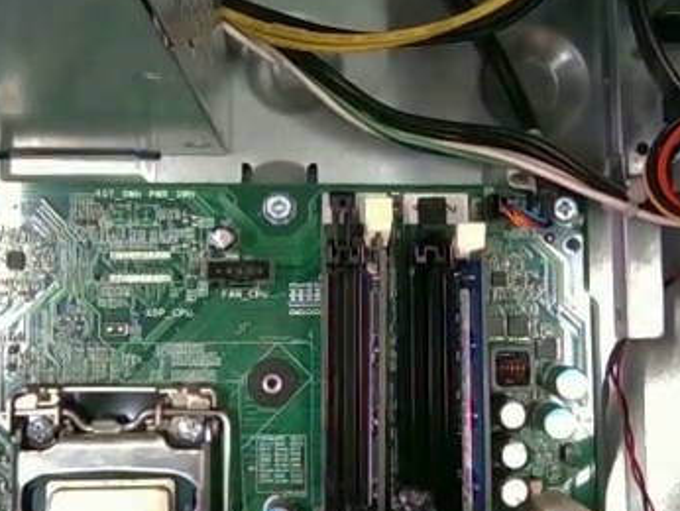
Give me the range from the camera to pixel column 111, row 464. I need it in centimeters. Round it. 19 cm
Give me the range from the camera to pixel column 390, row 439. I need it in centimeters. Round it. 19 cm
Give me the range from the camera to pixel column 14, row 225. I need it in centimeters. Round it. 19 cm
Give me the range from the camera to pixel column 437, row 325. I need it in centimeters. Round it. 19 cm
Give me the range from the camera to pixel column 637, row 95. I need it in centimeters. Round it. 21 cm
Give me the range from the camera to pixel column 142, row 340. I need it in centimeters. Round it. 19 cm
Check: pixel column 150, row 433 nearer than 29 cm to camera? yes
